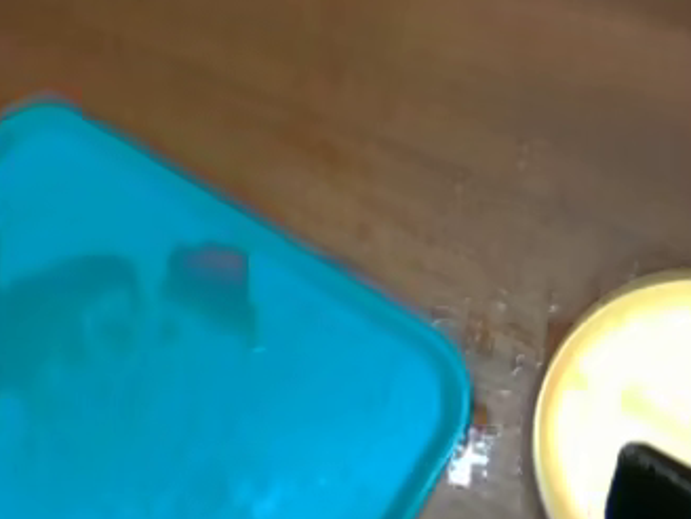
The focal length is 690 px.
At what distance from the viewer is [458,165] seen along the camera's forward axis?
18.37 inches

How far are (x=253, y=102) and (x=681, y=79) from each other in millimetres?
291

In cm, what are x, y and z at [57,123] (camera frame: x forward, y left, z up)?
(51.4, 22.7, 10.7)

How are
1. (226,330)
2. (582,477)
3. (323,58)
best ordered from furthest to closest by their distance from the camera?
(323,58) → (226,330) → (582,477)

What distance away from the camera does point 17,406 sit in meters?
0.445

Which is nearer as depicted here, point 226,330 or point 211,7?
point 226,330

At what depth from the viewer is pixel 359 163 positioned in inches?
18.73

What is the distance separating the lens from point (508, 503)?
1.298 feet

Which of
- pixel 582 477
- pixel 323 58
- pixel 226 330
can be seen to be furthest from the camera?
pixel 323 58

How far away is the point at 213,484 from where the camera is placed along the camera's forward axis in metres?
0.415

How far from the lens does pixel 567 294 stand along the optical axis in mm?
430

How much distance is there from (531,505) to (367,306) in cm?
14.4

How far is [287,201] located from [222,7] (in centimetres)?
18.5

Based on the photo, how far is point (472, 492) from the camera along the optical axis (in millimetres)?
400

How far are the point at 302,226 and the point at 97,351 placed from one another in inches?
6.38

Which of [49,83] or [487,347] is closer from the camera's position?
[487,347]

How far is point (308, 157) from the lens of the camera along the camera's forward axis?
0.483 meters

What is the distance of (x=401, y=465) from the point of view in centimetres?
40.6

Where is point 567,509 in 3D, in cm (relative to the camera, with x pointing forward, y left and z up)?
(37.6, -11.5, -13.0)

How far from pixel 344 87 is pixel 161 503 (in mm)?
307

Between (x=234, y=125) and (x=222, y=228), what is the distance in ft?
0.277

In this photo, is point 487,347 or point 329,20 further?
point 329,20

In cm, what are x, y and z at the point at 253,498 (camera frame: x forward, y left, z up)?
(40.9, 5.5, -14.2)
